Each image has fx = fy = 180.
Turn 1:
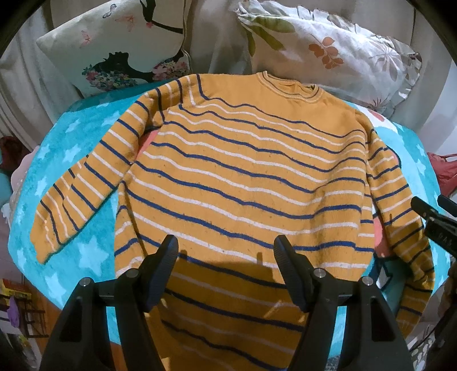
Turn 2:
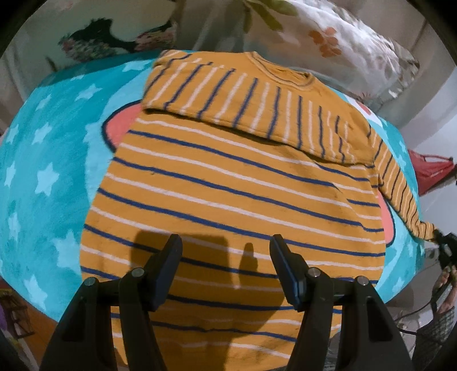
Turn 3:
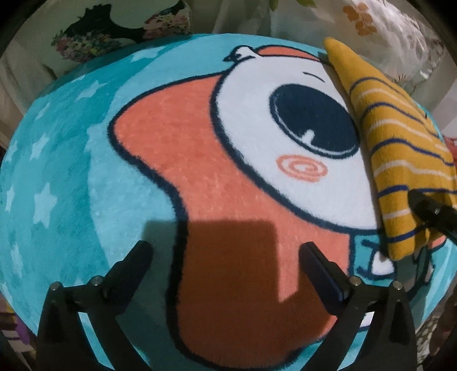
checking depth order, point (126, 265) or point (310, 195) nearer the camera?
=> point (126, 265)
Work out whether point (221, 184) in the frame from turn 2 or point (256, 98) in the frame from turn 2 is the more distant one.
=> point (256, 98) in the frame from turn 2
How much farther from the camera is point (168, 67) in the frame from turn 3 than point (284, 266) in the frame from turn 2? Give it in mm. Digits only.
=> 85
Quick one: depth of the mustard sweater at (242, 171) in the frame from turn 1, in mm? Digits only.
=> 213
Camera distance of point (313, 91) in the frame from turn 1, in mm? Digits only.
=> 297
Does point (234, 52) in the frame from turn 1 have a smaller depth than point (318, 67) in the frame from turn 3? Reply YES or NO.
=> NO
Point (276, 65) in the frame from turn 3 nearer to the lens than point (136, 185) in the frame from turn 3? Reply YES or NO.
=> NO
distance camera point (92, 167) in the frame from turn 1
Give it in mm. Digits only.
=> 193
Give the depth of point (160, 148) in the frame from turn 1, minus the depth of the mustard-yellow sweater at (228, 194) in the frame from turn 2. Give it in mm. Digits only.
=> 50
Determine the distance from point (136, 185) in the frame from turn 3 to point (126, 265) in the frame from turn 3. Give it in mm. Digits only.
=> 62
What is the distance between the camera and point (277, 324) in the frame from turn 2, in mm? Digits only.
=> 128
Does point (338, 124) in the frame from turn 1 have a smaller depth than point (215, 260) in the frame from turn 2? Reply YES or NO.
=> NO
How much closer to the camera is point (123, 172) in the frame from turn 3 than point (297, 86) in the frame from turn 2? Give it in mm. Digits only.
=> 148
